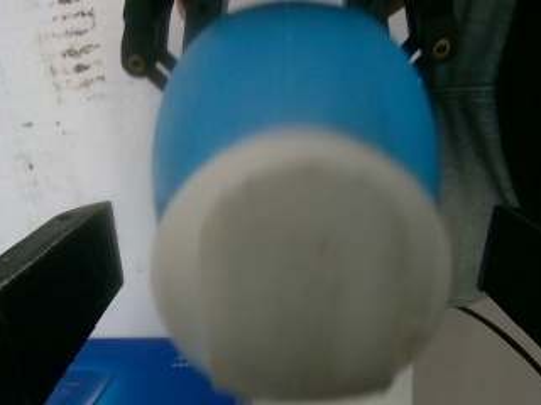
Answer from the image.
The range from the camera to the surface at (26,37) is 255 millimeters.
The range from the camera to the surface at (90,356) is 288 millimeters.
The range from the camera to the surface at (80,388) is 252 millimeters.
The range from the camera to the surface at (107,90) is 263 millimeters.
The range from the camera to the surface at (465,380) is 1088 millimeters.
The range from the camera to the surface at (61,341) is 86 millimeters.
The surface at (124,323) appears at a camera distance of 309 millimeters.
